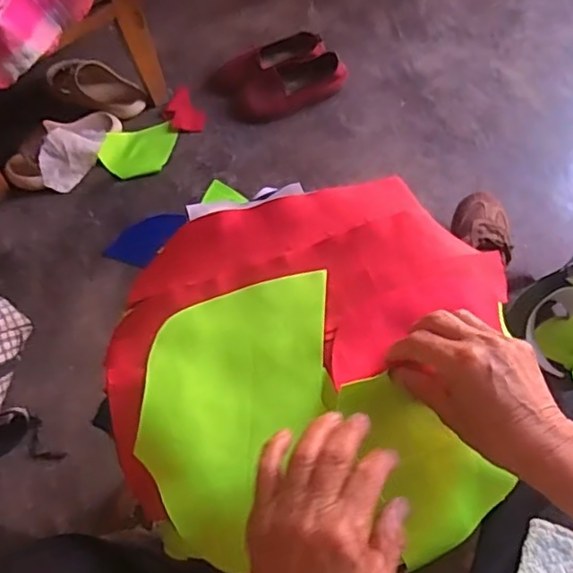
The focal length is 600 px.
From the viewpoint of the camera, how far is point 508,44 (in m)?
1.267

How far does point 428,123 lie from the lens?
3.797 ft

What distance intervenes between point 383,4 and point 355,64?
190 millimetres

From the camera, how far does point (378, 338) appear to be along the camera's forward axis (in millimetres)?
470

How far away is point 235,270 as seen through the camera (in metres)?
0.503

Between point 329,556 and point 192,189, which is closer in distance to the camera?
point 329,556

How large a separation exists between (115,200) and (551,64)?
3.043ft

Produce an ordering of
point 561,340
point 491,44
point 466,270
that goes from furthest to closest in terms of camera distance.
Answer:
1. point 491,44
2. point 561,340
3. point 466,270

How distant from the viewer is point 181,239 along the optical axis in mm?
532

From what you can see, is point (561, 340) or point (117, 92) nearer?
point (561, 340)

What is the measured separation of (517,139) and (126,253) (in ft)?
2.501

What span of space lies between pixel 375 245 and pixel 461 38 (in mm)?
956

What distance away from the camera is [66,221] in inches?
42.62

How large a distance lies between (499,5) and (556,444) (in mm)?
1244

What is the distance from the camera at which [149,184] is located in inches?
44.04

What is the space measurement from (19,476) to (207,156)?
636 mm

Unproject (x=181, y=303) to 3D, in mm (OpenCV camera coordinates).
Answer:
(-87, 14, 497)

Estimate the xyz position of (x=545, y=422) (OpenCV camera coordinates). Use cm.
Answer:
(16.4, 8.6, 38.0)

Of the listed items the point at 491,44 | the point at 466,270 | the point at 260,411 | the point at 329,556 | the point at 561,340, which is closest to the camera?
the point at 329,556

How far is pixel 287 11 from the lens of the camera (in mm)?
1335

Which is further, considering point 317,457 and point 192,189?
point 192,189

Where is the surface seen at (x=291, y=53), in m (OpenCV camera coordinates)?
(0.010, -0.481, 1.239)

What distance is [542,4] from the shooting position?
134.3cm
